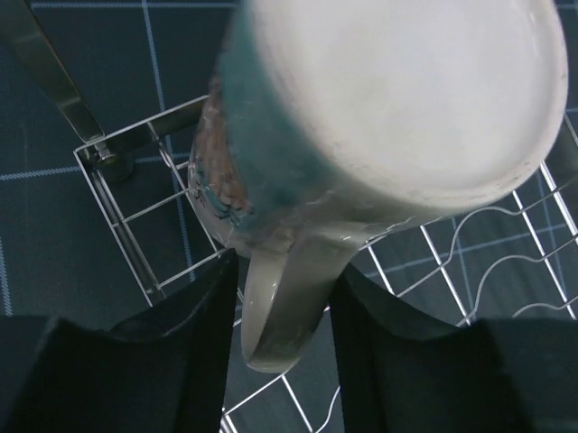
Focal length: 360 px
<question>How far should the hand move laterally to line up with the cream mug at pixel x=359, y=121?</question>
<answer>Right: 0.6 inches</answer>
